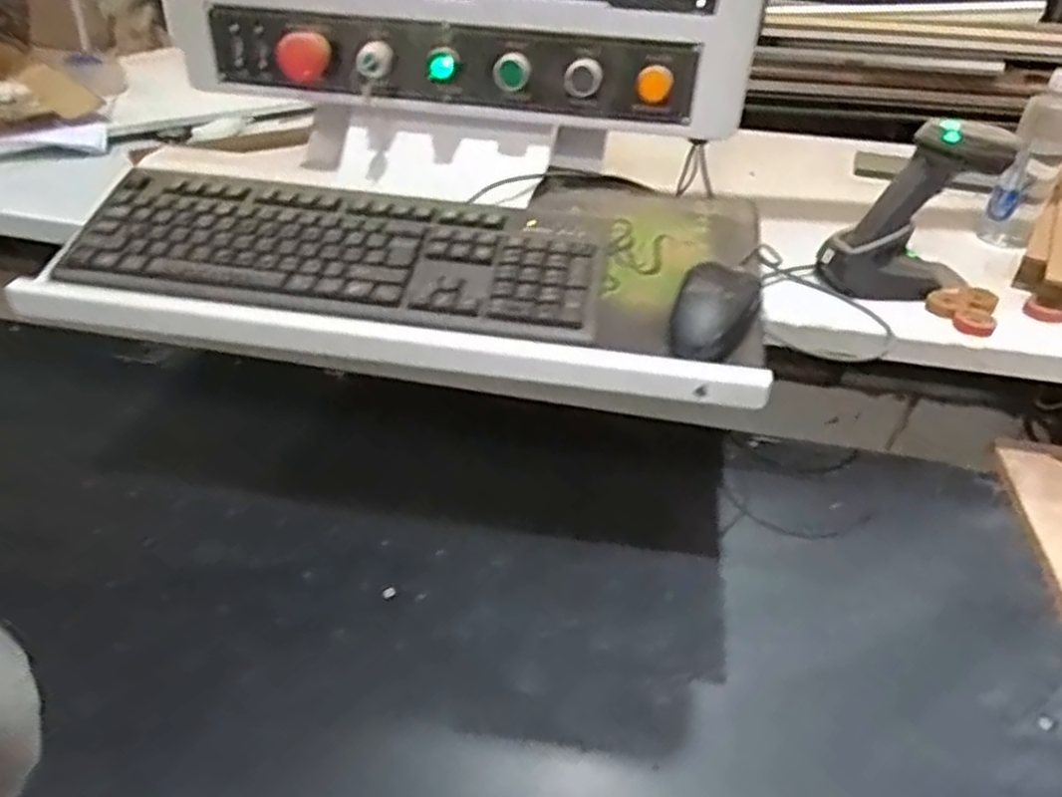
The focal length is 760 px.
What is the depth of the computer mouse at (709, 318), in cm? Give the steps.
Edge pixels: (713, 261), (713, 362)
Physical size ~ 7.7 cm
Size in pixels = 362 - 261 = 101 px
Distance from the camera = focal length * physical size / size in pixels = 760 * 7.7 / 101 = 57.9 cm
